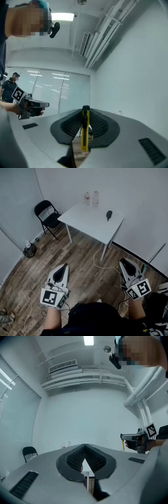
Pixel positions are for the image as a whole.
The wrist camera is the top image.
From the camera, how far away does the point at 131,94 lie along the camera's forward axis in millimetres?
700

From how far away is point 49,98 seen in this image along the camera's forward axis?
1.643 m

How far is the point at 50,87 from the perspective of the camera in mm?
1761

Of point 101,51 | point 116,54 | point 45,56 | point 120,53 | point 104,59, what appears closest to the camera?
point 120,53

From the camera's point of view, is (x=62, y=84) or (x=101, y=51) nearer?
(x=101, y=51)

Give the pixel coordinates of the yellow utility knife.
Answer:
(84, 133)

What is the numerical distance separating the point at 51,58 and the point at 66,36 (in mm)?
1225

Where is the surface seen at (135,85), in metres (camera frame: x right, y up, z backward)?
(0.865, -0.025, -0.653)

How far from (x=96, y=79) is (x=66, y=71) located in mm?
1349

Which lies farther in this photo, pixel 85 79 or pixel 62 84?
pixel 85 79

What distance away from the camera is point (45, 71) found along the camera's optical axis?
1905 mm

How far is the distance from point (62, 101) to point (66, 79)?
83.4cm

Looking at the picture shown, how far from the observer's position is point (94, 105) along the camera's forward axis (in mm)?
1899

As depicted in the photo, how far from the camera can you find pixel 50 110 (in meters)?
1.510

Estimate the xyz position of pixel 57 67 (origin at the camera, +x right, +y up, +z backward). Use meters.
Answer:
(-1.144, 0.716, -2.101)

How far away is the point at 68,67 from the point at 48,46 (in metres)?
1.549

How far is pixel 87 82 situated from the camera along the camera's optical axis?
7.132 feet

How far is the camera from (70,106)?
172.3 centimetres
